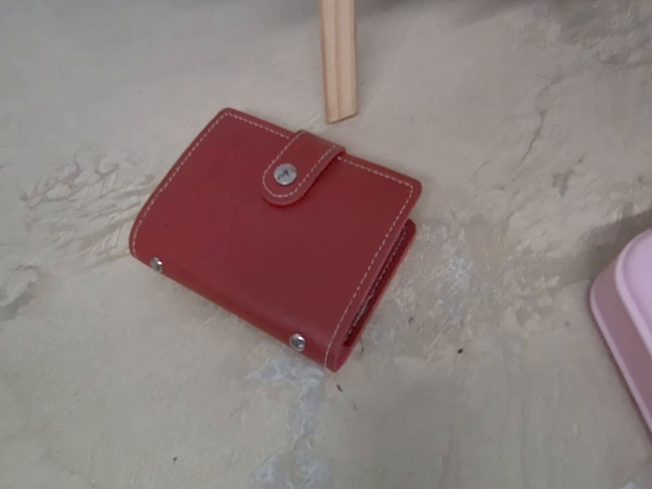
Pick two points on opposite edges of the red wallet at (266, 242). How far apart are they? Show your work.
Actual size ≈ 8.0 cm
Edge pixels: (229, 310), (325, 140)
Size in pixels = √((325 − 229)² + (310 − 140)²) = 195 px
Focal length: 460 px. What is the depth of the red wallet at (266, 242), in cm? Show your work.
Distance from the camera = focal length × actual size ÷ size in pixels = 460 × 8.0 ÷ 195 = 18.9 cm
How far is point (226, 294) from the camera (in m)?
0.18
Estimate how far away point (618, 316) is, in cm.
15.6
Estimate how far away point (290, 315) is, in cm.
17.5
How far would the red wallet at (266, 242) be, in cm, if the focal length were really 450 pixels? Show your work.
Distance from the camera = focal length × actual size ÷ size in pixels = 450 × 8.0 ÷ 195 = 18.5 cm
